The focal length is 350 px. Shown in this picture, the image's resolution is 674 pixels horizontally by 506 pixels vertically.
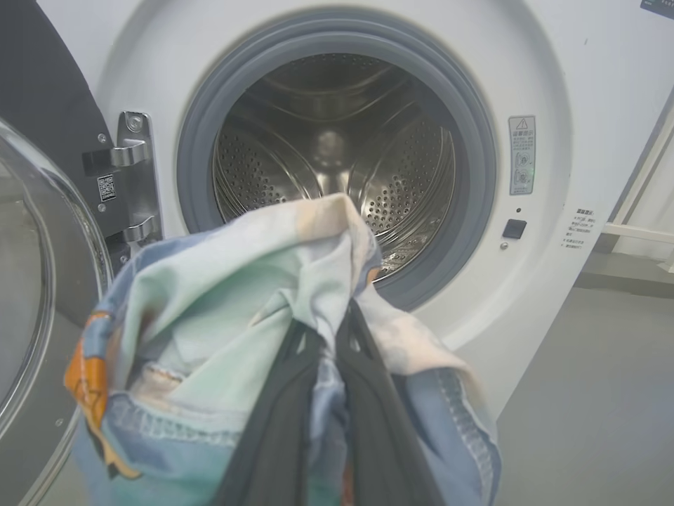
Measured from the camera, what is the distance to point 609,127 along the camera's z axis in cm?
31.6

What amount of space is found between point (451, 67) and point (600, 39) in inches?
4.93

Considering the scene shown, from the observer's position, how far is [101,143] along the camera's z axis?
0.271 m

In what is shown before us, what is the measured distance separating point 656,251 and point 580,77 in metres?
1.626

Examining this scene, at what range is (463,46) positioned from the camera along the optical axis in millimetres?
290

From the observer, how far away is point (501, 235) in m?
0.384

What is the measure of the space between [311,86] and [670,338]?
1.321 meters

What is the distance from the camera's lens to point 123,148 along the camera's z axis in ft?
0.945

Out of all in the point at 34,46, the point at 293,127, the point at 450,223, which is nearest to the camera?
the point at 34,46

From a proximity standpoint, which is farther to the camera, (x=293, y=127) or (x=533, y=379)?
(x=533, y=379)

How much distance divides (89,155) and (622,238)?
1831 millimetres

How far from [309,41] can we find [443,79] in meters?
0.120

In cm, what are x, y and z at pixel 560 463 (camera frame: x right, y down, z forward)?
(41.3, 38.9, 63.5)

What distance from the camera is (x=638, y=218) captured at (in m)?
1.329

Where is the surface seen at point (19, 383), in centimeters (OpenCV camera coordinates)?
(-19.9, 8.2, 21.1)

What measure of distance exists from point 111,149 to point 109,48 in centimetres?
8.0

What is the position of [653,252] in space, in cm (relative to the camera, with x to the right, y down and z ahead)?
(134.9, -0.1, 144.2)

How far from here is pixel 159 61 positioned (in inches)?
11.07

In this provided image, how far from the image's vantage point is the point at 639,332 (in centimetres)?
107.1

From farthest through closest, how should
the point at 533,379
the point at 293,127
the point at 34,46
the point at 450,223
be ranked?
the point at 533,379 → the point at 293,127 → the point at 450,223 → the point at 34,46

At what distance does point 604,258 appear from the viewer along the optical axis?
1.394 metres

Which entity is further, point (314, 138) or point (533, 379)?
point (533, 379)

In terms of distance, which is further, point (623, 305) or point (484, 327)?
point (623, 305)
